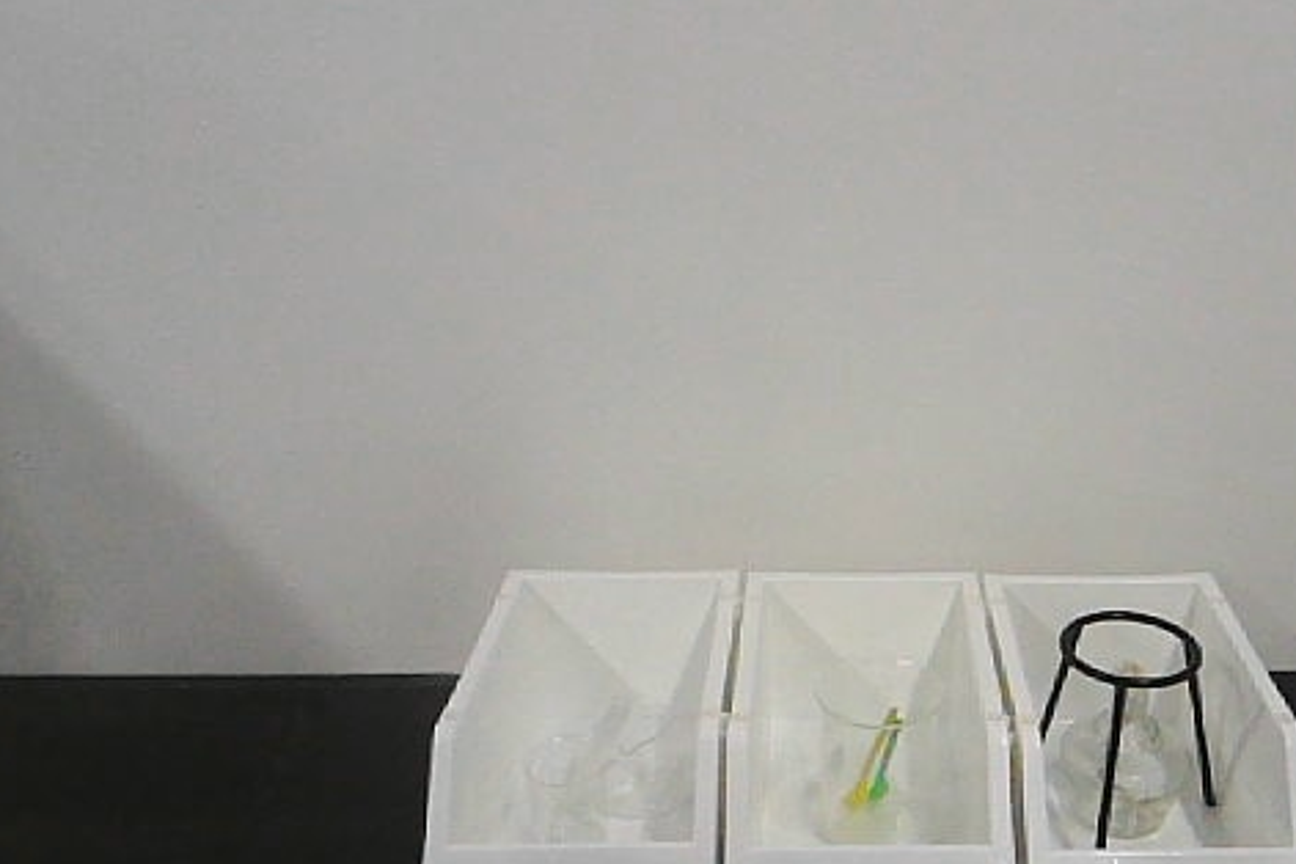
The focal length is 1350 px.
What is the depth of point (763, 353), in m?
0.905
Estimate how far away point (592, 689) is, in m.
0.925
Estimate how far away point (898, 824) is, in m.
0.839
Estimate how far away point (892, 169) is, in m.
0.856
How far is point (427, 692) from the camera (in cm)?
98.9
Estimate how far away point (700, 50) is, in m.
0.826
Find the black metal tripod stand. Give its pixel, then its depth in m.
(1068, 645), 0.899 m
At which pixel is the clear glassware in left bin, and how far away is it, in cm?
(579, 782), 85.8 cm
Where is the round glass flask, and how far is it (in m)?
(1143, 802), 0.839 m
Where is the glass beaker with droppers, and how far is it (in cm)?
(868, 722), 92.0 cm
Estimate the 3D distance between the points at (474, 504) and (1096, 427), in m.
0.433
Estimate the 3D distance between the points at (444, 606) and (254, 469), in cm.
16.0
